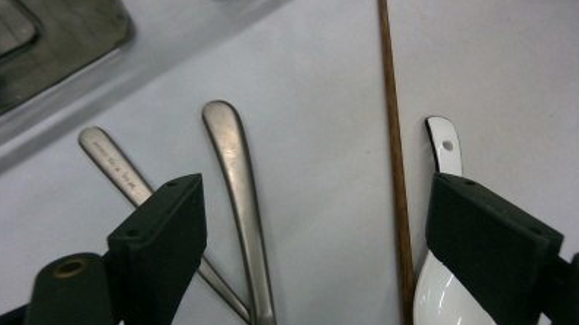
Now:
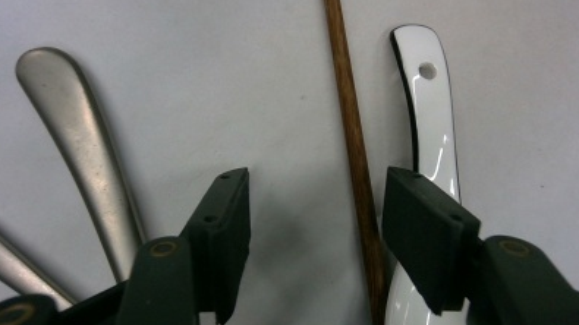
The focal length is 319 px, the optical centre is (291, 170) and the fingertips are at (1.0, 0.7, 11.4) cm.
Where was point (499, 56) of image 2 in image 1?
[491, 142]
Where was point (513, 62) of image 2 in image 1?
[500, 147]
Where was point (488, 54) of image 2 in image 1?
[484, 140]
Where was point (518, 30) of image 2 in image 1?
[503, 127]
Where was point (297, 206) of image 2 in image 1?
[357, 220]
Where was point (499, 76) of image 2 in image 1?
[491, 155]
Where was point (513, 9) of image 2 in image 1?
[500, 115]
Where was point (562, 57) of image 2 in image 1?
[530, 148]
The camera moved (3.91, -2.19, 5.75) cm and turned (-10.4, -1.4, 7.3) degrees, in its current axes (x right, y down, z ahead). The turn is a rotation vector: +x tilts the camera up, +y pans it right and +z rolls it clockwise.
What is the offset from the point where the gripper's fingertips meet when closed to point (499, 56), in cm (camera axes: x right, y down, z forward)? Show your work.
Match in image 1: (491, 142)
Lens distortion: small
Without the rotation = (491, 142) rotated by (10.4, 1.4, -7.3) degrees = (501, 54)
Disparity in x = 501 − 499 = 2 px, too small to triangulate
Estimated depth ≈ 11.9 cm
Right of the camera = (x − centre x) × depth ÷ focal length = (499 − 291) × 11.9 ÷ 319 = 7.8 cm
Down from the camera = (y − centre y) × depth ÷ focal length = (56 − 170) × 11.9 ÷ 319 = -4.3 cm
Offset = (right, down, depth) − fingertips = (7.8, -4.3, 11.9) − (1.0, 0.7, 11.4) = (6.8, -5.0, 0.5) cm
Between the fingers? no
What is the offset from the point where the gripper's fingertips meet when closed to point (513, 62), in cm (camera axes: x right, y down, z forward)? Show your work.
Match in image 1: (500, 147)
Lens distortion: small
Without the rotation = (500, 147) rotated by (10.4, 1.4, -7.3) degrees = (511, 58)
Disparity in y = 58 − 62 = -4 px, too small to triangulate
Estimated depth ≈ 12.0 cm
Right of the camera = (x − centre x) × depth ÷ focal length = (513 − 291) × 12.0 ÷ 319 = 8.4 cm
Down from the camera = (y − centre y) × depth ÷ focal length = (62 − 170) × 12.0 ÷ 319 = -4.1 cm
Offset = (right, down, depth) − fingertips = (8.4, -4.1, 12.0) − (1.0, 0.7, 11.4) = (7.4, -4.8, 0.6) cm
Between the fingers? no
